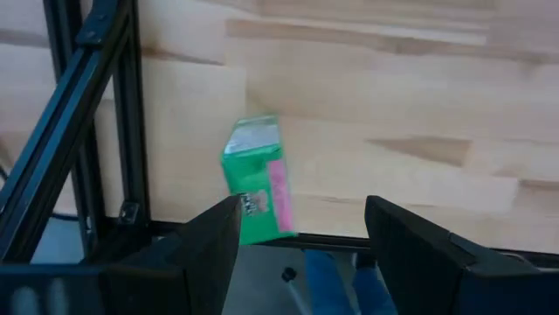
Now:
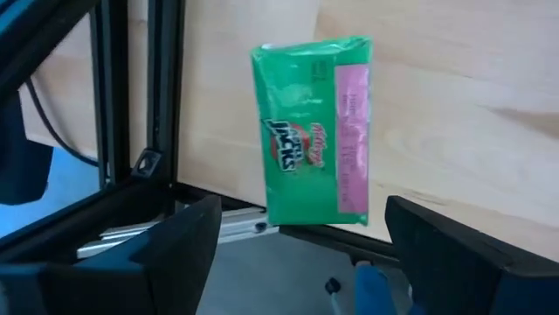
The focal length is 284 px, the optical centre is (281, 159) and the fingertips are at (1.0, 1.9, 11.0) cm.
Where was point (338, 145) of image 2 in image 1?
[274, 199]
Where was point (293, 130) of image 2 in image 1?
[250, 195]
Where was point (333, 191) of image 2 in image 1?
[274, 222]
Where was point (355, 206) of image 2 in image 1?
[287, 227]
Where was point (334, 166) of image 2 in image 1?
[273, 210]
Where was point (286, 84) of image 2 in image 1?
[243, 176]
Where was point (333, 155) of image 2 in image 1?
[272, 204]
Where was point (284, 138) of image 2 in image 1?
[245, 200]
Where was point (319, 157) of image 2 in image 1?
[265, 206]
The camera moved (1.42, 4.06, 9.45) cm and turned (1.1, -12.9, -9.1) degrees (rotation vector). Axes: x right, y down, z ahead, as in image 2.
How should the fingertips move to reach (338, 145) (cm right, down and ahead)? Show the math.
Match in image 1: (274, 199)
Lens distortion: small
Without the rotation = (274, 199) rotated by (-1.1, 12.9, 9.1) degrees = (332, 209)
Parallax in y = 209 - 145 = 64 px
Pixels from centre = 209 - 159 = 50 px
Depth = (focal length × move down - pixels from centre × move ahead) / parallax = (284 × 4.06 - 50 × 9.45) / 64 = (1153.04 - 472.5) / 64 = 680.54 / 64 = 10.6 cm
Right of the camera = (x - centre x) × depth / focal length = (338 - 281) × 10.6 / 284 = 2.1 cm
Down from the camera = (y - centre y) × depth / focal length = (145 - 159) × 10.6 / 284 = -0.5 cm
From the fingertips = (right, down, depth) - fingertips = (2.1, -0.5, 10.6) - (1.0, 1.9, 11.0) = (1.1, -2.4, -0.4) cm
If I closed now, would that point be between the fingertips? no
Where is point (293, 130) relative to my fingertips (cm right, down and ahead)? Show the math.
Match in image 1: (250, 195)
Lens distortion: small
Without the rotation = (250, 195) rotated by (-1.1, 12.9, 9.1) degrees = (308, 200)
Parallax in y = 200 - 130 = 70 px
Pixels from centre = 200 - 159 = 41 px
Depth = (focal length × move down - pixels from centre × move ahead) / parallax = (284 × 4.06 - 41 × 9.45) / 70 = (1153.04 - 387.45) / 70 = 765.59 / 70 = 10.9 cm
Right of the camera = (x - centre x) × depth / focal length = (293 - 281) × 10.9 / 284 = 0.5 cm
Down from the camera = (y - centre y) × depth / focal length = (130 - 159) × 10.9 / 284 = -1.1 cm
From the fingertips = (right, down, depth) - fingertips = (0.5, -1.1, 10.9) - (1.0, 1.9, 11.0) = (-0.5, -3.0, -0.1) cm
If I closed now, would that point be between the fingertips? no
